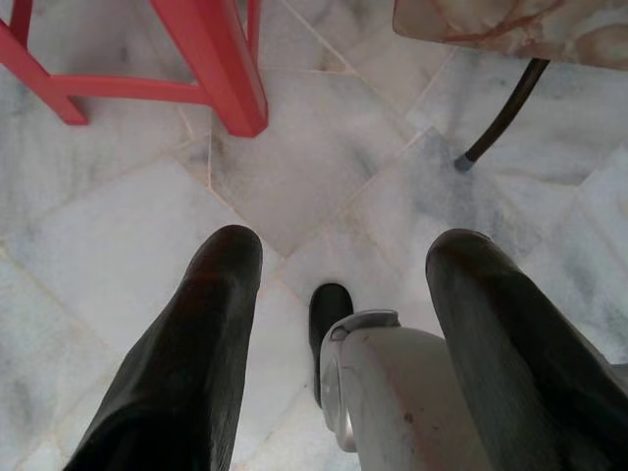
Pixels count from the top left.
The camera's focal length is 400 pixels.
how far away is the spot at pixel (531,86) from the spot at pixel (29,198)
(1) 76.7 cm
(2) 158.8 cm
1

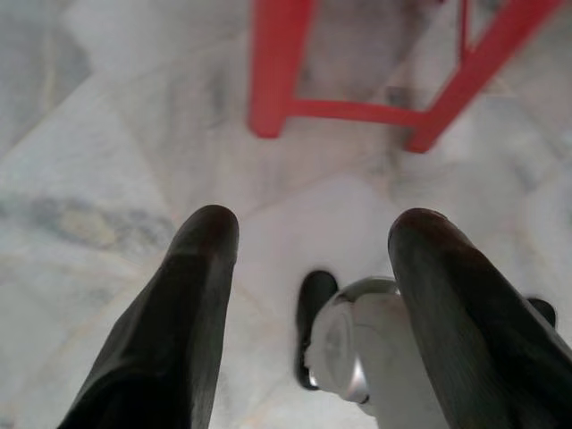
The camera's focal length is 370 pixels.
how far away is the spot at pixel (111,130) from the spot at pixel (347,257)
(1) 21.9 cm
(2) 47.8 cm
2

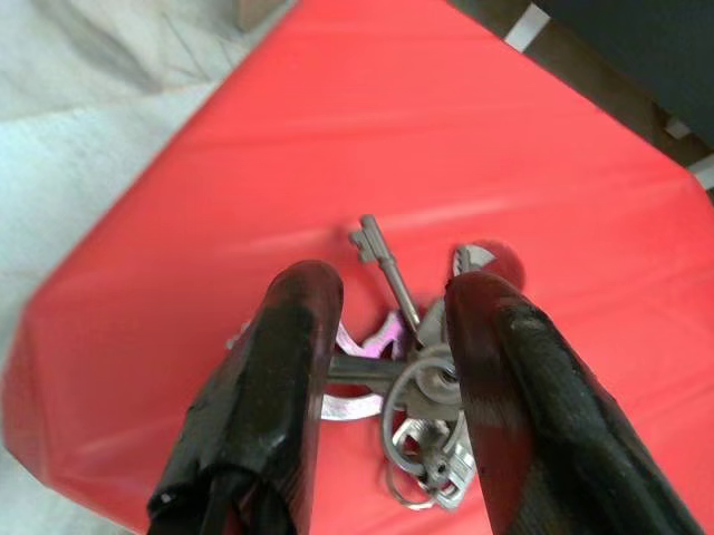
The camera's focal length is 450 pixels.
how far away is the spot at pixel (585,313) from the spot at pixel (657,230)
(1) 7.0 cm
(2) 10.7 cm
1

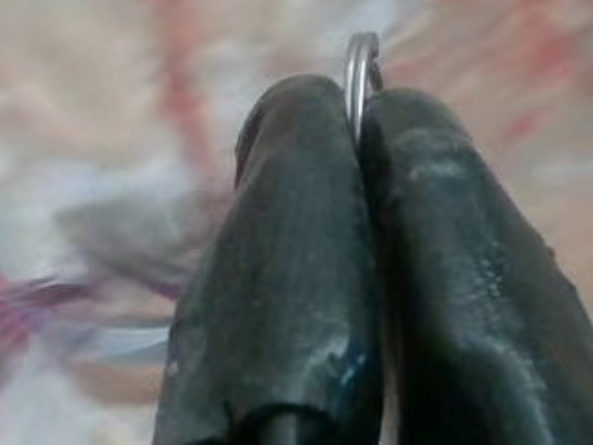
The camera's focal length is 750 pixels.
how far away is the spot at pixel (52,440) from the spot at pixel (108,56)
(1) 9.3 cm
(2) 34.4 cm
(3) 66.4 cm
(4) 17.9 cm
3

